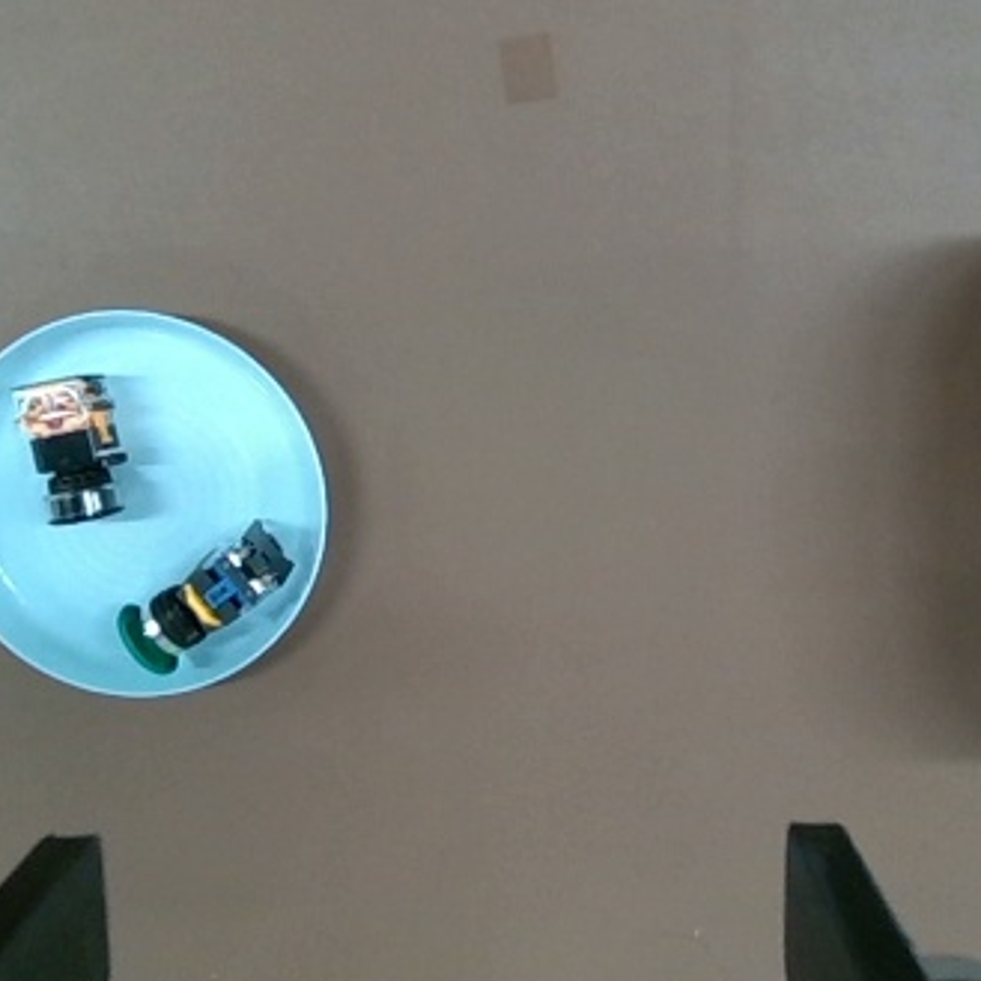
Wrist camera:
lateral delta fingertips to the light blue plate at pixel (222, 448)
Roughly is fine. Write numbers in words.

one hundred thirty-five millimetres to the left

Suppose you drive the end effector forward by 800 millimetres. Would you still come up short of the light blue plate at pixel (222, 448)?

nope

